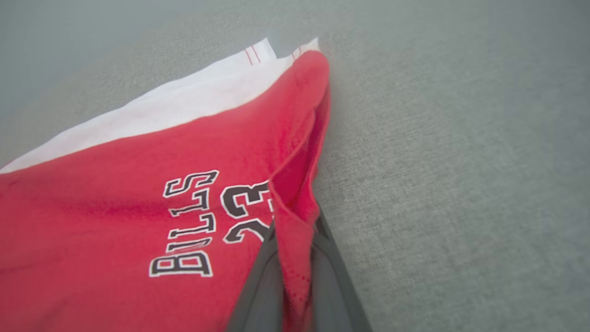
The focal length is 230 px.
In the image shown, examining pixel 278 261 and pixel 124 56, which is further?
pixel 124 56

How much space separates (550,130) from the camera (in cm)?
9.2

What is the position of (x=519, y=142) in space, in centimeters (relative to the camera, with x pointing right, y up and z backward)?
(9.3, 1.0, -9.3)

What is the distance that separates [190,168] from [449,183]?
0.121m

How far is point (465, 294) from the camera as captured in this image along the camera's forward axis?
7.6cm

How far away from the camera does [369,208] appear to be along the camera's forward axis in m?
0.098

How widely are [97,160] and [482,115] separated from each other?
0.667ft

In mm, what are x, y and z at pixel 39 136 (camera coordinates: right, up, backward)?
(-265, 31, -230)

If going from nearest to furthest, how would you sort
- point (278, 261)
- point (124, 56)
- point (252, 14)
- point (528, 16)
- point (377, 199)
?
1. point (278, 261)
2. point (377, 199)
3. point (528, 16)
4. point (252, 14)
5. point (124, 56)

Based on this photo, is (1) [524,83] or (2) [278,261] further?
(1) [524,83]

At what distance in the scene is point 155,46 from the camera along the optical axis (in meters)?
0.249

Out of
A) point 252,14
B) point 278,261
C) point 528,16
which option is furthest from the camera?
point 252,14

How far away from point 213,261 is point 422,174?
0.313 feet

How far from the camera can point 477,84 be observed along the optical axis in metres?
0.111

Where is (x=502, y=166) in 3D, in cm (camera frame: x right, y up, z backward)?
(8.4, 0.0, -9.1)

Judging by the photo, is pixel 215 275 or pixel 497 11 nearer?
pixel 215 275

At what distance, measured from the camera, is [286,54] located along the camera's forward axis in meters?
0.164

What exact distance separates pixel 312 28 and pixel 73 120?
0.240 meters

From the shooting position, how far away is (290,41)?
170 millimetres

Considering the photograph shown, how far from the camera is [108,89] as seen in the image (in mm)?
230

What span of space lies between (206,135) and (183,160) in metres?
0.018

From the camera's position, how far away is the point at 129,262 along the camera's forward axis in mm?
101
